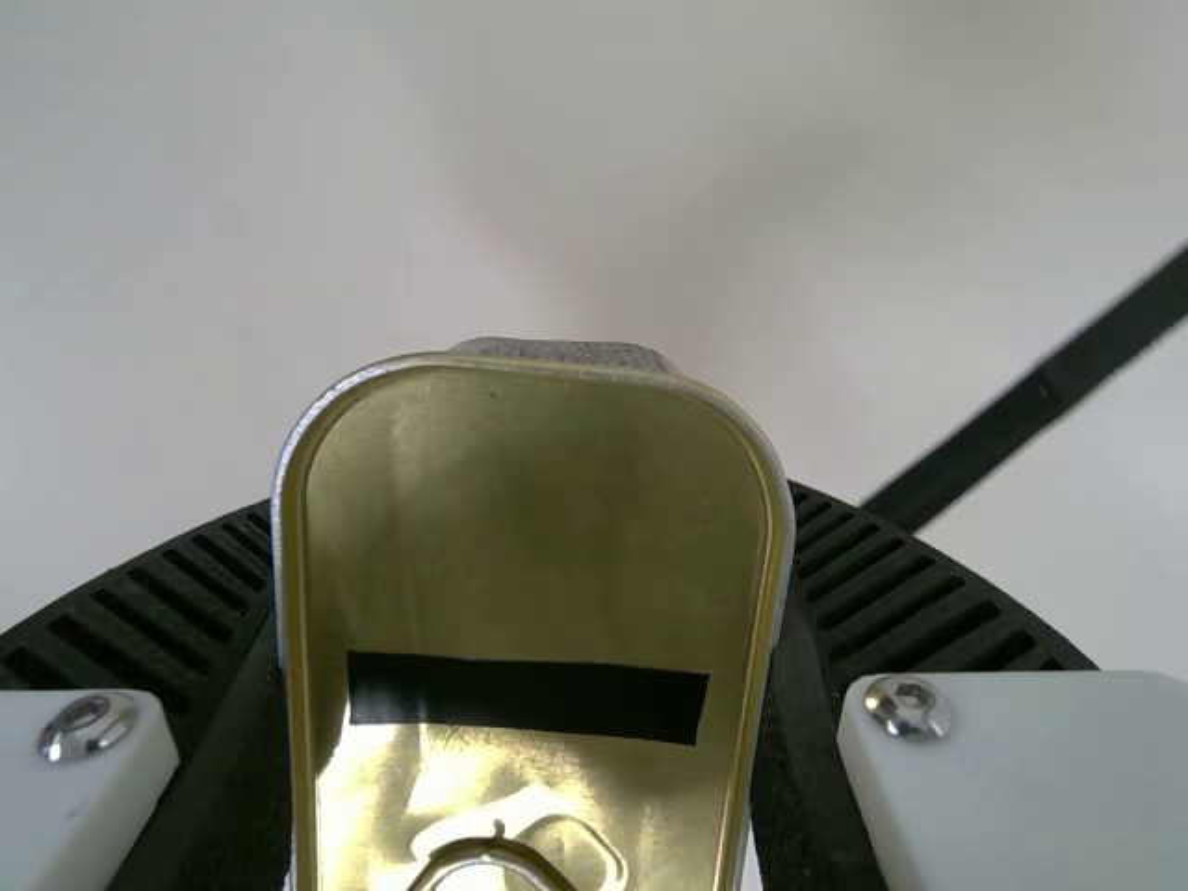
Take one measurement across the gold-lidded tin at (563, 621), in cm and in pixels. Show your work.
Physical size ≈ 5.5 cm
Endpoints: (279, 621), (778, 621)
Size in pixels = 778 - 279 = 499 px
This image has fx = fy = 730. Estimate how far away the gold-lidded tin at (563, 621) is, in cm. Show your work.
Distance from the camera = focal length · physical size / size in pixels = 730 · 5.5 / 499 = 8.0 cm
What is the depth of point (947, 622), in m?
0.08
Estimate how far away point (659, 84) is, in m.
0.21
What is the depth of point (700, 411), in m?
0.08
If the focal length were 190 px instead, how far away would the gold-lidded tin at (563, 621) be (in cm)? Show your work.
Distance from the camera = focal length · physical size / size in pixels = 190 · 5.5 / 499 = 2.1 cm
